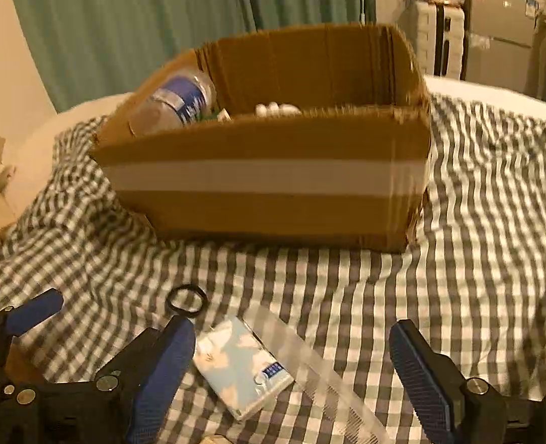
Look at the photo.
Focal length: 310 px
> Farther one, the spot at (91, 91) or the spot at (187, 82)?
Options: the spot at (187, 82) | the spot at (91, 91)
the spot at (91, 91)
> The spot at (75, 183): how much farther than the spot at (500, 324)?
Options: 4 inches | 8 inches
8 inches
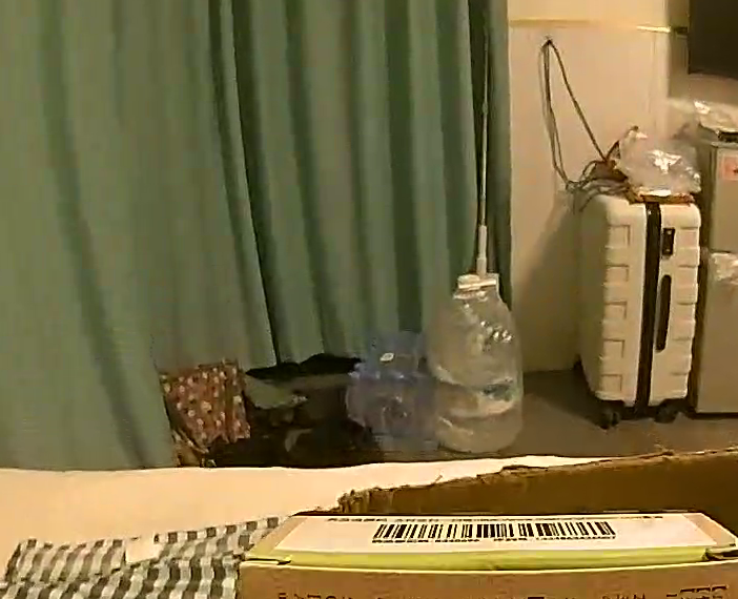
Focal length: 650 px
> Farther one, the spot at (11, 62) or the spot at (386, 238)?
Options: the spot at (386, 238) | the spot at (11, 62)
the spot at (386, 238)
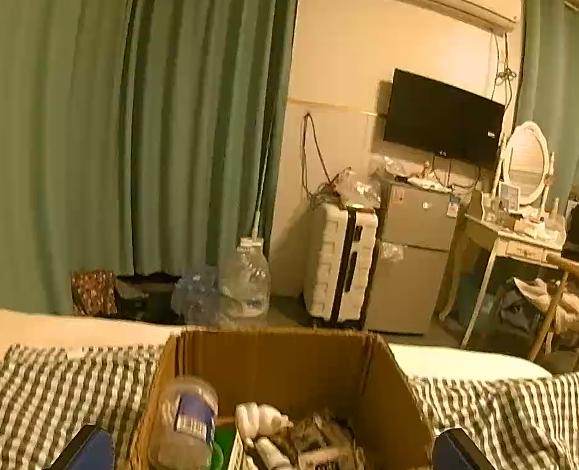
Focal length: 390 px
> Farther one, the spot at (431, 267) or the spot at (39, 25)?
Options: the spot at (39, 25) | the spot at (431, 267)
the spot at (431, 267)
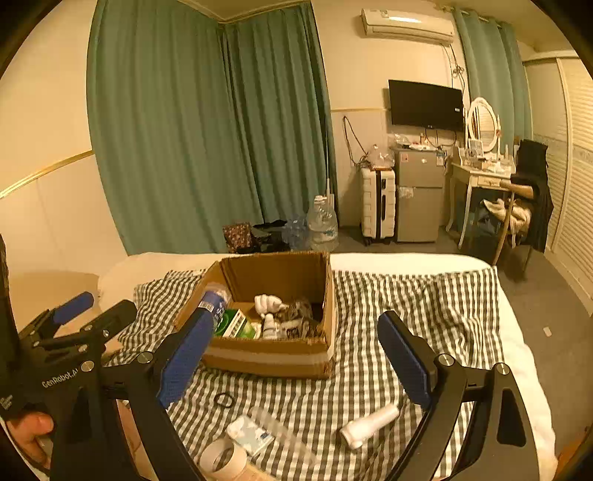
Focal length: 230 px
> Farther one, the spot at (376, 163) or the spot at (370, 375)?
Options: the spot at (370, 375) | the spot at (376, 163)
the spot at (376, 163)
